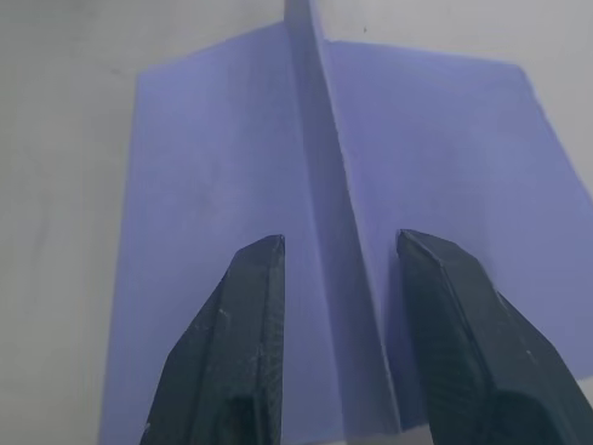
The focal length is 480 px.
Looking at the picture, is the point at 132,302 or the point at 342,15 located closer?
the point at 132,302

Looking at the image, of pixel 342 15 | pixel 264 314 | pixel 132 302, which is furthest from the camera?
pixel 342 15

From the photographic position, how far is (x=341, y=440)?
0.089 meters

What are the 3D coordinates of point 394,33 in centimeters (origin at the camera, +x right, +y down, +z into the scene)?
(3.4, -6.5, 15.8)

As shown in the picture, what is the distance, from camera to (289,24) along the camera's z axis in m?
0.139

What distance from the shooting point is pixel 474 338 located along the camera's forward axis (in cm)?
6.5

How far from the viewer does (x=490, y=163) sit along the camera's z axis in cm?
12.4

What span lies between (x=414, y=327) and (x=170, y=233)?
0.182 ft

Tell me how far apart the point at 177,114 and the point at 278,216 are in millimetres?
38

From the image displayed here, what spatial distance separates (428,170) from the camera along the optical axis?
0.118 meters

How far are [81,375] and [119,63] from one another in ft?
0.257

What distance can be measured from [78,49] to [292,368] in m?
0.097

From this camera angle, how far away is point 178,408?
0.061m

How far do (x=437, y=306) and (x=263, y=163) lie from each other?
0.059 metres

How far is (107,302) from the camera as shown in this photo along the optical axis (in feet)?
0.319

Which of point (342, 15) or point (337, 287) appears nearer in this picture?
point (337, 287)

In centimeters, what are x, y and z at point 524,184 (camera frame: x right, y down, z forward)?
(6.0, -1.0, 12.4)

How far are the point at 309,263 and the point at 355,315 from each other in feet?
0.054

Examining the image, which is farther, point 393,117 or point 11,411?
point 393,117

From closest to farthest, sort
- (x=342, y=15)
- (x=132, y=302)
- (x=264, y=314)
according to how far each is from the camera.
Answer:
(x=264, y=314), (x=132, y=302), (x=342, y=15)

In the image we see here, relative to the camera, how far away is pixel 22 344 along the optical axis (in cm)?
9.0

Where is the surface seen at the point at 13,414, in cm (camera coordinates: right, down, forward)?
(-4.9, 3.3, 8.4)

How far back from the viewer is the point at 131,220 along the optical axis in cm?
10.6
